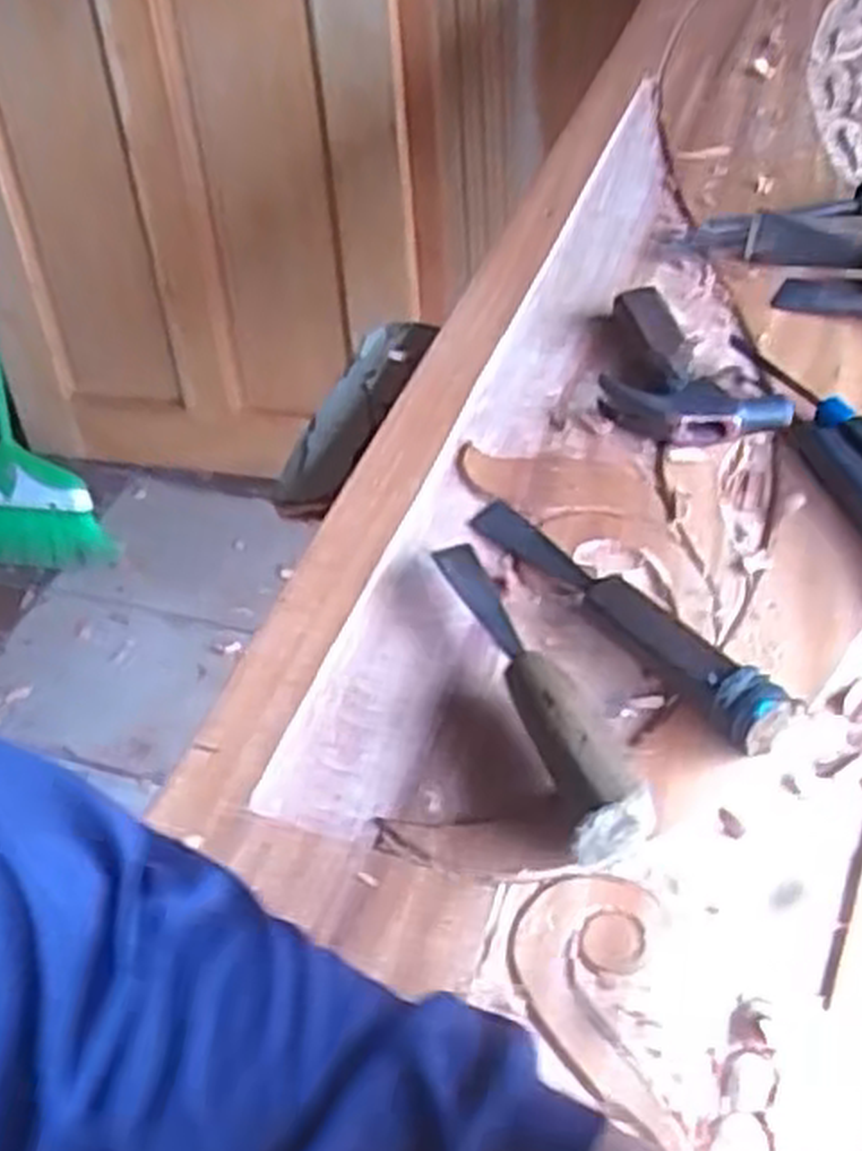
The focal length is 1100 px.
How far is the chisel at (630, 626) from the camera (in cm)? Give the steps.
Endpoints: (490, 503), (777, 733)
Actual span ≈ 19.1 cm
Span in pixels = √((777 − 490)² + (733 − 503)²) = 368 px
Distance = focal length × actual span / span in pixels = 1100 × 19.1 / 368 = 57.1 cm
